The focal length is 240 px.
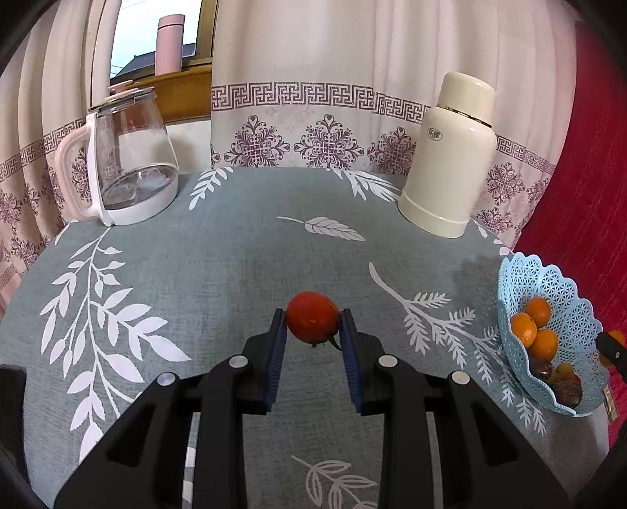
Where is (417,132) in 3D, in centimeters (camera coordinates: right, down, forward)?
(25.2, -29.3, 47.8)

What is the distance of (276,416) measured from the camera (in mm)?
132

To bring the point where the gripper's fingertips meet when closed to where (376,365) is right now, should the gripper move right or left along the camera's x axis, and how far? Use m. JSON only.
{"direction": "right", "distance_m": 0.022}

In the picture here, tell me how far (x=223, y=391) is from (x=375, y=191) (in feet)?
1.336

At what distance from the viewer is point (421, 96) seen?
0.419 m

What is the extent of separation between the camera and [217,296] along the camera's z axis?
202 millimetres

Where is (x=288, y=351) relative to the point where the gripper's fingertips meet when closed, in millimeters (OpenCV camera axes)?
(-17, 37, 41)

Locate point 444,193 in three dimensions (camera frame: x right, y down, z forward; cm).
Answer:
(18.9, -8.9, 29.6)

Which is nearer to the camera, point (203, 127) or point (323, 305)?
point (323, 305)

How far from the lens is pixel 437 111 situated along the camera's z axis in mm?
255

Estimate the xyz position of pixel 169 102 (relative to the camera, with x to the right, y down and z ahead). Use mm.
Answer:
(-309, -335, 377)

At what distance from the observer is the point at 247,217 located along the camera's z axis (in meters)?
0.301

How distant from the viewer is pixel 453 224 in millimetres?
314

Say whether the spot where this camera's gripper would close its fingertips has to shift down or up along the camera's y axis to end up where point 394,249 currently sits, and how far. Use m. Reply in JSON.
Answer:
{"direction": "up", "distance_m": 0.043}

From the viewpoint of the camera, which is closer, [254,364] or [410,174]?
[254,364]

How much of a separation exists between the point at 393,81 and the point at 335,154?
0.751 feet

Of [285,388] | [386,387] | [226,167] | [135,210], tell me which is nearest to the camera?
[386,387]

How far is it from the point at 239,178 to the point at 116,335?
1.046ft

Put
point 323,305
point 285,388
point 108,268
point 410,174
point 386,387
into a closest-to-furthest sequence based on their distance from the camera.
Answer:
point 386,387
point 323,305
point 285,388
point 108,268
point 410,174

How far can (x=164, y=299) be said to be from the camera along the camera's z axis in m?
0.190

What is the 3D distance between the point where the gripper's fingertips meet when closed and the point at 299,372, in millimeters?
57

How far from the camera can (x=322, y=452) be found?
0.114m

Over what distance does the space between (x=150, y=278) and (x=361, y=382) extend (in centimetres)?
22.6

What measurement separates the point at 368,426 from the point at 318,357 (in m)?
0.066

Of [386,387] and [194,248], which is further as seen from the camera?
[194,248]

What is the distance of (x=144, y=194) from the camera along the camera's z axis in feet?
0.897

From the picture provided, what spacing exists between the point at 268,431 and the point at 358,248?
0.209 metres
